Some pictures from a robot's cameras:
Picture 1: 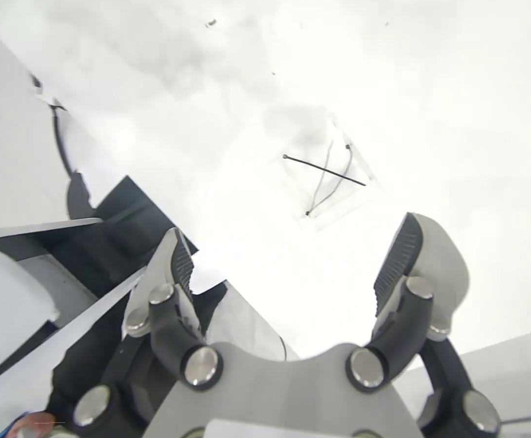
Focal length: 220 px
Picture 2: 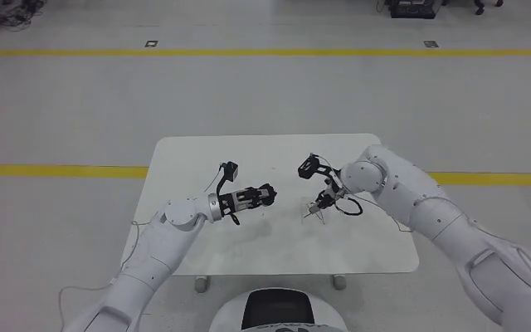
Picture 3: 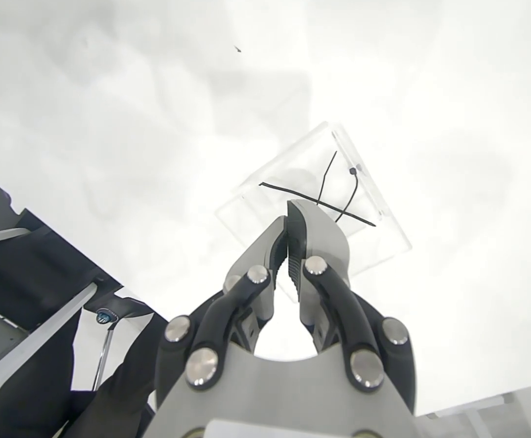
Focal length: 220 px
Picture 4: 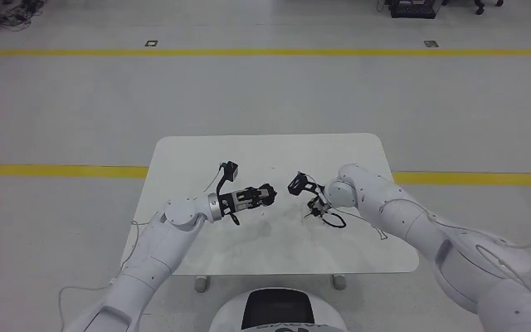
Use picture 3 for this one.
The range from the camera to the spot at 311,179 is 16.2 centimeters.
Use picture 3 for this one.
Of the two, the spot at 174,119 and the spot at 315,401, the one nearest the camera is the spot at 315,401.
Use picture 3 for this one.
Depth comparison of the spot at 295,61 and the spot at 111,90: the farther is the spot at 111,90.
